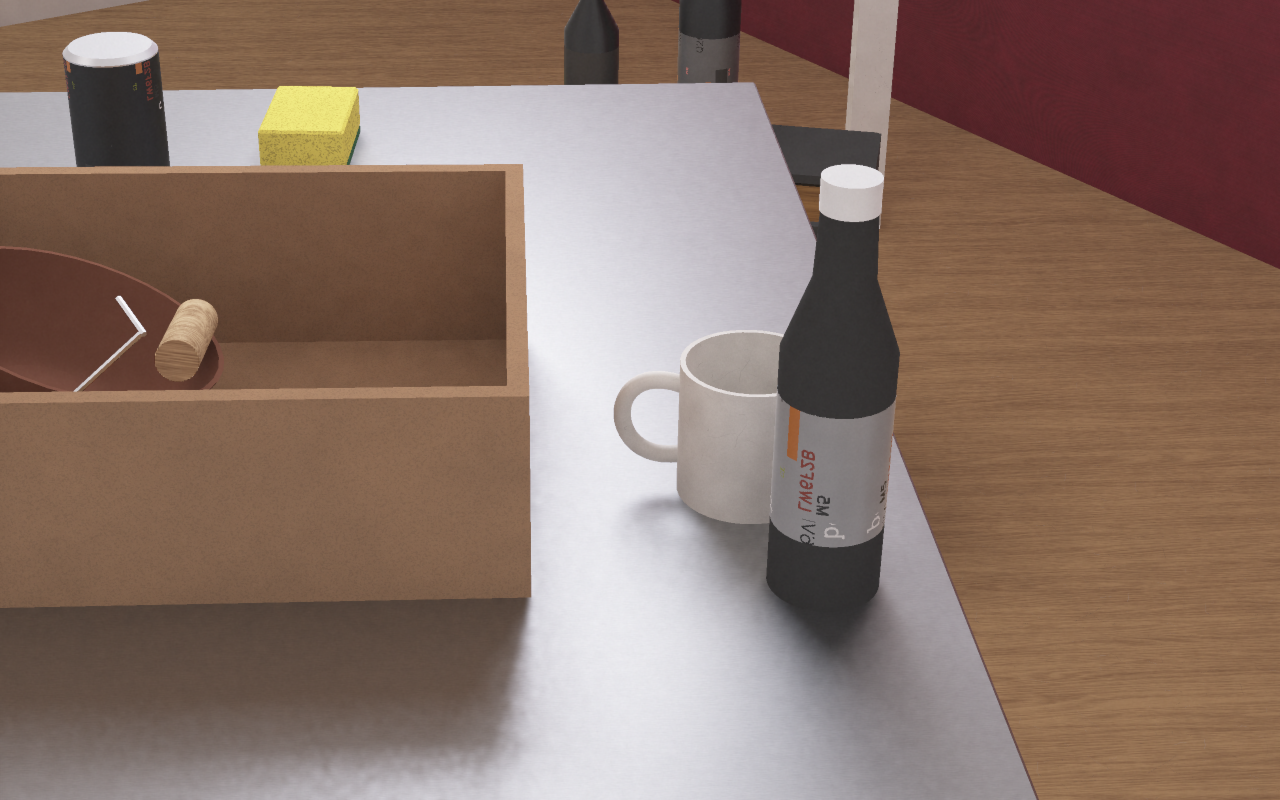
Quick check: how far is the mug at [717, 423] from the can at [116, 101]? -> It comes to 1.9 feet.
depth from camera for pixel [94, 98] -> Approximately 4.7 feet.
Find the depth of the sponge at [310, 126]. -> 5.0 feet or so.
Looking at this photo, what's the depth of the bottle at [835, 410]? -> It's roughly 3.3 feet from the lens.
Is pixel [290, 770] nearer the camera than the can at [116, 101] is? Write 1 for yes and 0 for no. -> 1
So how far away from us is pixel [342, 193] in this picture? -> Approximately 4.1 feet.
